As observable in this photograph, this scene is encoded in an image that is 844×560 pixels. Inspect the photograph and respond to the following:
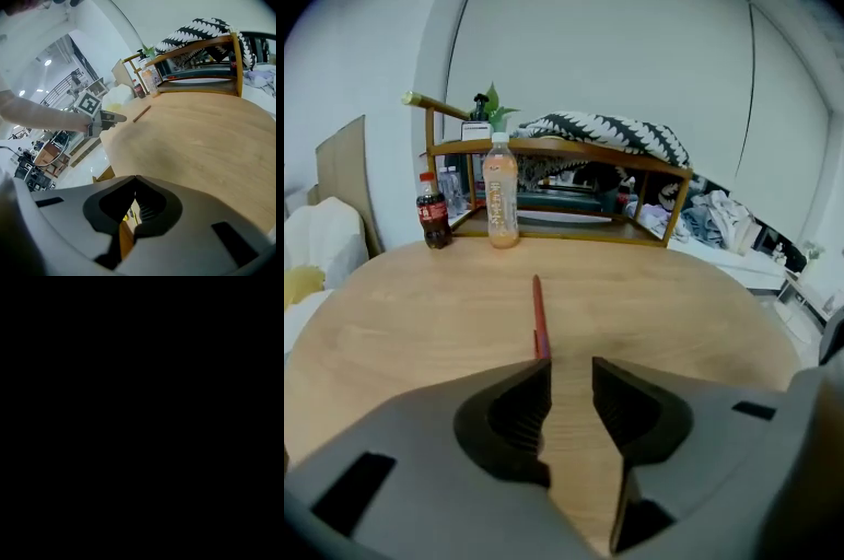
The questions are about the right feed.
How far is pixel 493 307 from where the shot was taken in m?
0.210

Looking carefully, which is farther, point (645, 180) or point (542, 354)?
point (645, 180)

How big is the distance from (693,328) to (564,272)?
22.8 cm

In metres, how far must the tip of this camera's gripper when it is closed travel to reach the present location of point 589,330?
0.087

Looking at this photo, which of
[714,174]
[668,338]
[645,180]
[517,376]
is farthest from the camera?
[714,174]

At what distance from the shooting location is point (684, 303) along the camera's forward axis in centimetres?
24.6

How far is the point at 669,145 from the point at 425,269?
568 millimetres

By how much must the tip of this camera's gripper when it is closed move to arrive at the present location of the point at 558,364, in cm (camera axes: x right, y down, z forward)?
(-2.0, 3.4, 4.8)

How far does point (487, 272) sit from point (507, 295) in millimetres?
73

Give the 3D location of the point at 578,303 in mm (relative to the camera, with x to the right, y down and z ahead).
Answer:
(21, 33, 231)

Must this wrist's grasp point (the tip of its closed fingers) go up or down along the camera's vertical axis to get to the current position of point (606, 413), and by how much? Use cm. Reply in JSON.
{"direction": "down", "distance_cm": 2.4}

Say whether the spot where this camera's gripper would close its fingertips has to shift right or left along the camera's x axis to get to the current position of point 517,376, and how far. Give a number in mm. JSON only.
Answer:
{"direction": "left", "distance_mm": 41}

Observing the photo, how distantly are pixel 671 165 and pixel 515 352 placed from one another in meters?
0.490

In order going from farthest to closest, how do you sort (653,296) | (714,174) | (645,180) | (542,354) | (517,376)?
(714,174)
(645,180)
(653,296)
(542,354)
(517,376)

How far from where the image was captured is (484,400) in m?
0.058

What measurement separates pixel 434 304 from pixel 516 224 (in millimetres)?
214

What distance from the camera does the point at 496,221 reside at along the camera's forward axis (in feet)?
0.994

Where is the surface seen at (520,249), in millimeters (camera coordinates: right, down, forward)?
(-94, -64, 342)

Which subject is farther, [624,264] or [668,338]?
[624,264]

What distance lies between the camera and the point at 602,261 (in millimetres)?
334

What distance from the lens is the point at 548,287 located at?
25.5 centimetres

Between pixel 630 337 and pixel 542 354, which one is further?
pixel 630 337

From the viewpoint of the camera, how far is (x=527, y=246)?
35.7cm

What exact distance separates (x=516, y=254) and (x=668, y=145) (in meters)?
0.415

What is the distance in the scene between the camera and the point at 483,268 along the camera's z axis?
27.8 cm

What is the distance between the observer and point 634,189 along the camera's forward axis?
64.4 cm

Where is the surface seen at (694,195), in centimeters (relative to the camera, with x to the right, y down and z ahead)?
(96.6, -63.7, 94.2)
